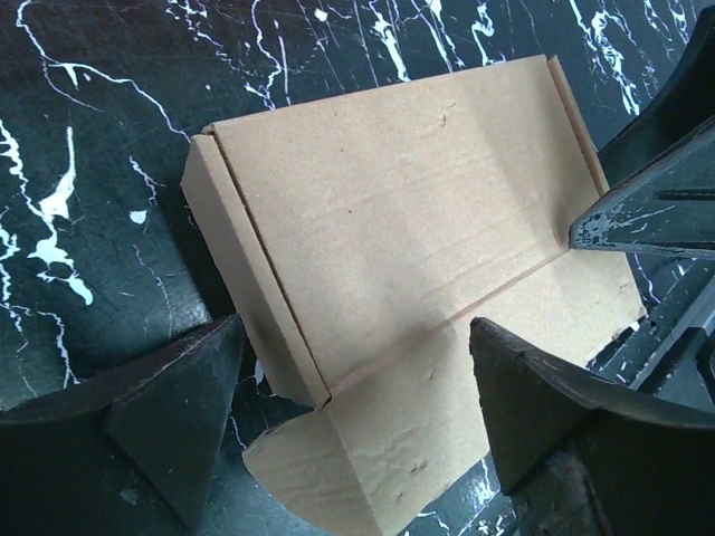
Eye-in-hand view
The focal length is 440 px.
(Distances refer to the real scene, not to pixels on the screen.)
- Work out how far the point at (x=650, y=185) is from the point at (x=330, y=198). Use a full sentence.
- The point at (x=650, y=185) and the point at (x=330, y=198) are 5.1 in apart.
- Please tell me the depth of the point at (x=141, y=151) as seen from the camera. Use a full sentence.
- Along the camera's viewing axis, the point at (x=141, y=151) is 6.6 in out.
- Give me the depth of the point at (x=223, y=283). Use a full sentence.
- From the lens, the point at (x=223, y=283) is about 6.9 in away.
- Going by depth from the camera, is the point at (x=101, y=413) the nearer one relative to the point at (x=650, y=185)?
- Yes.
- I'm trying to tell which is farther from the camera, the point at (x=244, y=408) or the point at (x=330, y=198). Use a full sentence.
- Out of the point at (x=244, y=408) and the point at (x=330, y=198), the one further from the camera is the point at (x=244, y=408).
